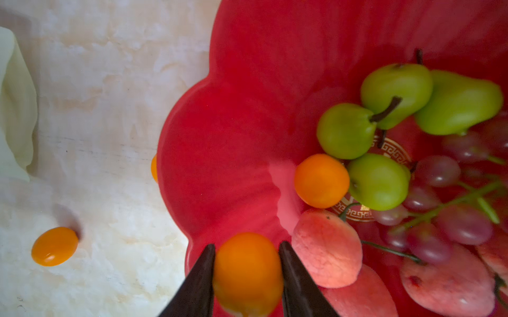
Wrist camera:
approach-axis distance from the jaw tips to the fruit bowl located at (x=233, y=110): 1.6 inches
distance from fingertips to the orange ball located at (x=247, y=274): 0.7 inches
